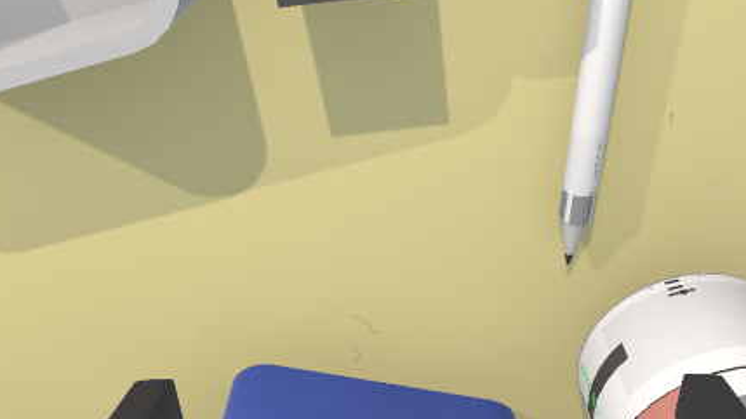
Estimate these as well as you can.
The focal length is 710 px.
Question: Give the vertical distance between the gripper's pointing direction and the surface at <286, 79> in the hand-mounted camera view. Report lengths in centimetres.
Answer: up 0.7 centimeters

Question: Distance from the jaw tips to the pen at <597, 75> along the approach axis?
Options: 2.4 centimeters | 5.1 centimeters | 23.8 centimeters | 11.0 centimeters
Answer: 11.0 centimeters

Question: Is the gripper pointing at the pen at <597, 75> tightly enough, meaning within 2 centimeters?
Options: No | Yes
Answer: No

Question: From fingertips to the surface at <59, 204>, what's the distance?
Options: 63.6 centimeters | 126.0 centimeters | 16.2 centimeters | 32.1 centimeters
Answer: 16.2 centimeters

Question: How far in front of the end effector tip, along its axis, is the surface at <642, 225>?
Options: 12.2 centimeters | 21.4 centimeters
Answer: 12.2 centimeters

Question: With 20 centimeters more along my pointing direction, would I still be short of the surface at <286, 79>?
Options: Yes | No
Answer: No

Question: The surface at <642, 225>, left of the hand or right of it?
Options: left | right
Answer: right

